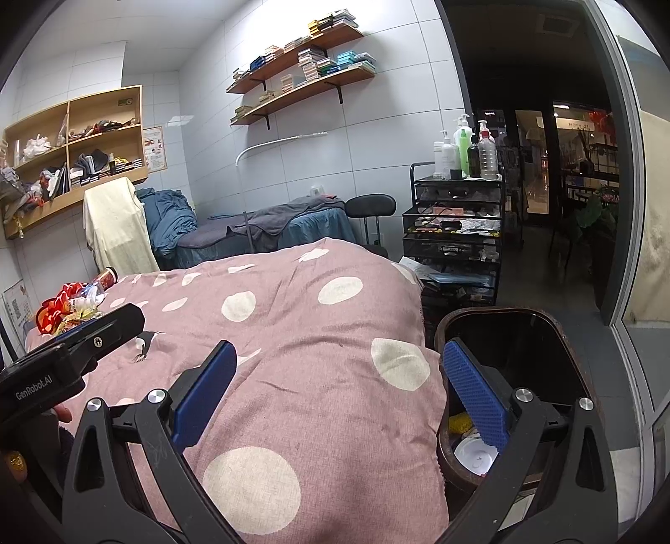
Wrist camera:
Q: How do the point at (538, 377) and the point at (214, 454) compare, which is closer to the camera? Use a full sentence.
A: Depth-wise, of the point at (538, 377) and the point at (214, 454), the nearer is the point at (214, 454).
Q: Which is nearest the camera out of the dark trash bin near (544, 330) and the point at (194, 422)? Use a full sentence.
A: In this photo, of the dark trash bin near (544, 330) and the point at (194, 422), the one closer to the camera is the point at (194, 422).
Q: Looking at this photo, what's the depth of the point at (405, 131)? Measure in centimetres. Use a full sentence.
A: The camera sees the point at (405, 131) at a depth of 124.4 centimetres.
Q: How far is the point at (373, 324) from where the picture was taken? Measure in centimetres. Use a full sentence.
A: The z-distance from the camera to the point at (373, 324) is 29.9 centimetres.
